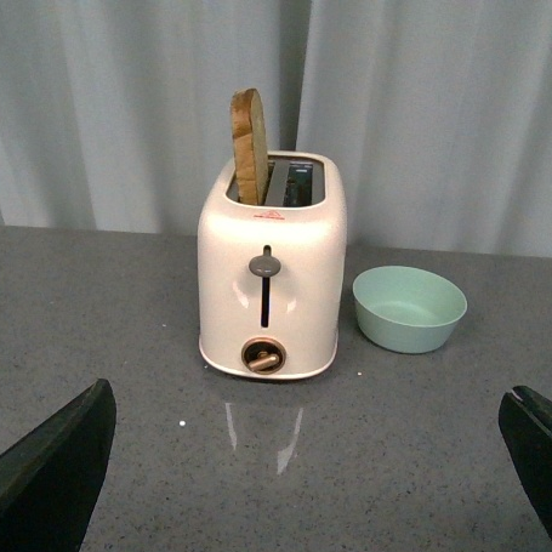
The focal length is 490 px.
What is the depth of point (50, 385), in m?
0.45
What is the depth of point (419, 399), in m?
0.44
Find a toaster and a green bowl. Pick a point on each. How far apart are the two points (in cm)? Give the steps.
Toaster: pixel (273, 279), depth ≈ 38.1 cm
Green bowl: pixel (409, 309), depth ≈ 56.3 cm
Difference in the image plane ≈ 16.6 cm
Depth difference = 56.3 - 38.1 = 18.2 cm
Total distance = √(difference in the image plane² + depth difference²) = √(16.6² + 18.2²) = 24.6 cm
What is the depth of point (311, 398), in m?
0.44
